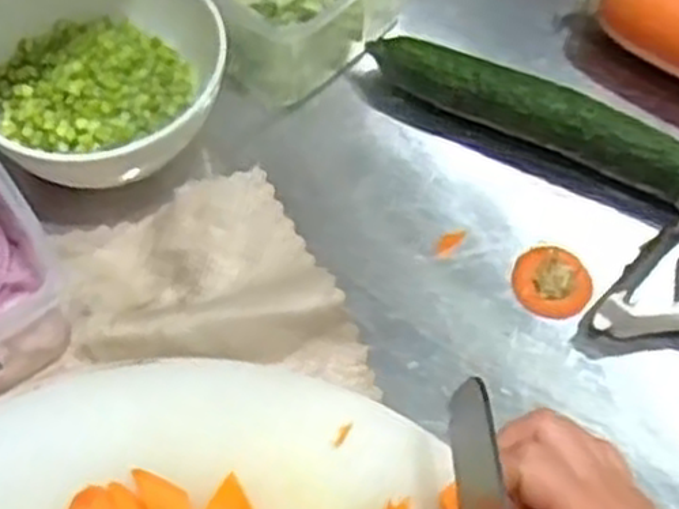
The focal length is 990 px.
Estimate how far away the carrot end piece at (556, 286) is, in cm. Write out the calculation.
Edges: (510, 283), (592, 283)
True size: about 4.2 cm
Size in pixels = 592 - 510 = 82 px
Distance from the camera = focal length * true size / size in pixels = 990 * 4.2 / 82 = 50.7 cm
